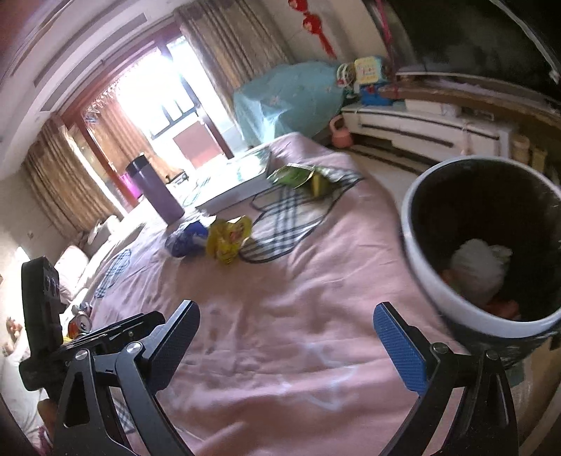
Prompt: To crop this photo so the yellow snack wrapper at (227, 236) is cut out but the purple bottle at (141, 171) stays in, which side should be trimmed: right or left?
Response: right

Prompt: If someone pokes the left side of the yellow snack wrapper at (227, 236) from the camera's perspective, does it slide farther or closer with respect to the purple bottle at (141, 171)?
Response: farther

